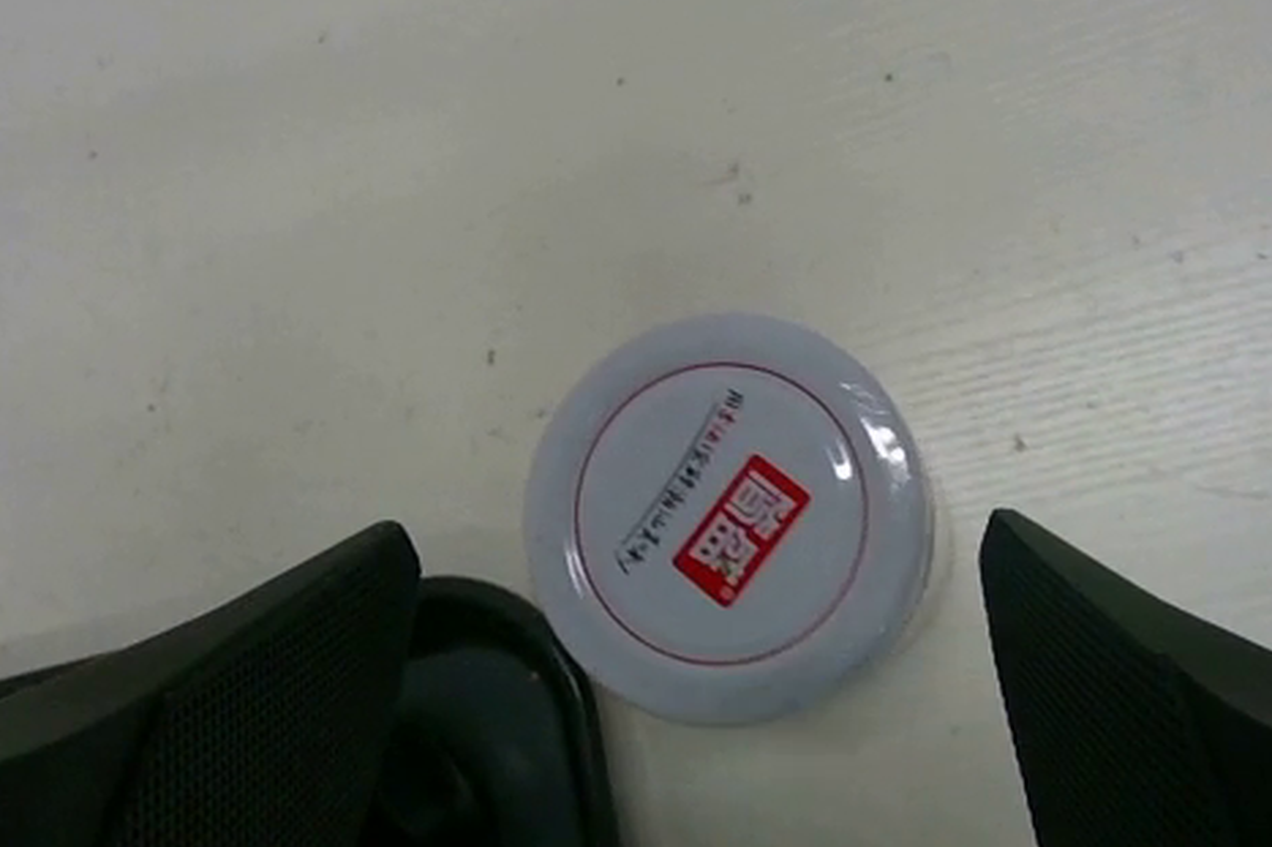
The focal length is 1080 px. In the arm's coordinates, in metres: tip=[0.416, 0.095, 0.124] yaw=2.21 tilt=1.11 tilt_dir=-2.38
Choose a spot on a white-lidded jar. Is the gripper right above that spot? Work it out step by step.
White-lidded jar: pixel (731, 502)
Spot straight below the gripper: (712, 546)
Error right in the picture ≈ 0.003 m
Error up in the picture ≈ 0.006 m
Picture right, in the arm's axes = (cos(yaw), sin(yaw)) = (cos(2.21), sin(2.21)) = (-0.597, 0.803)
Picture up, in the arm's axes = (-sin(yaw), cos(yaw)) = (-0.803, -0.597)
Move = error right × picture right + error up × picture up = 0.003 × (-0.597, 0.803) + 0.006 × (-0.803, -0.597) = (-0.007, -0.001) m
New position = tip + move = (0.416, 0.095) + (-0.007, -0.001) = (0.409, 0.094) m
Length of the move = √((-0.007)² + (-0.001)²) = 0.007 m
Lined up (within 0.02 m)? 0.007 < 0.02, so yes
